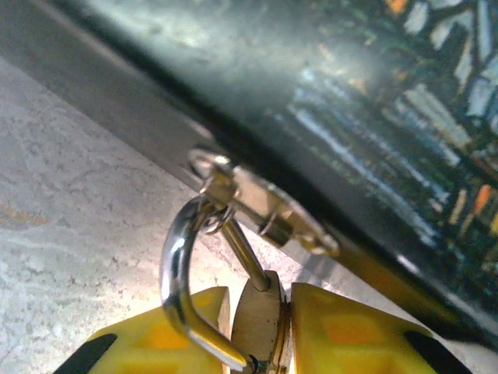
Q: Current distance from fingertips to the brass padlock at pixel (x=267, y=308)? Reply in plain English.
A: The gap from the gripper tips to the brass padlock at pixel (x=267, y=308) is around 4 mm.
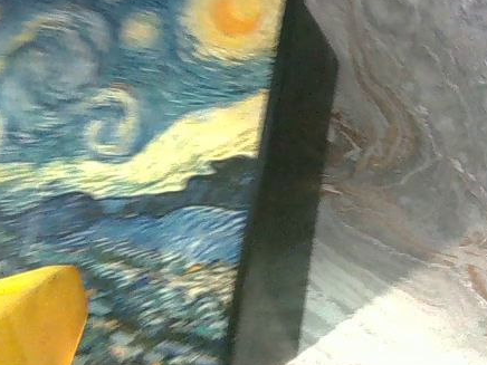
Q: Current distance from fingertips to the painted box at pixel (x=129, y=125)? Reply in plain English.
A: The gap from the gripper tips to the painted box at pixel (x=129, y=125) is around 121 mm.
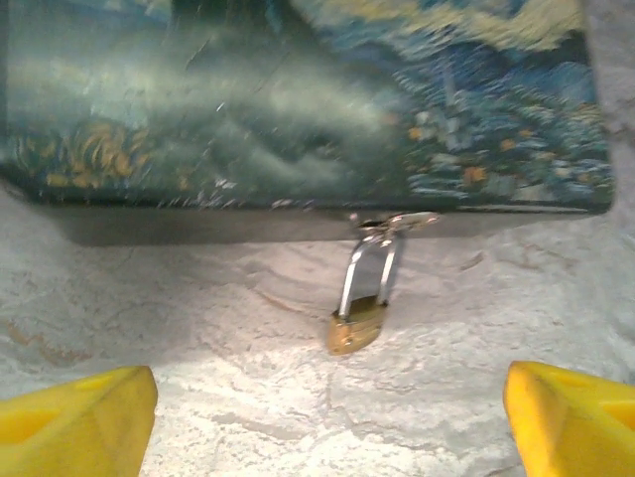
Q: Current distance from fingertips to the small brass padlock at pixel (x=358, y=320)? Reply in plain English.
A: The gap from the gripper tips to the small brass padlock at pixel (x=358, y=320) is around 92 mm.
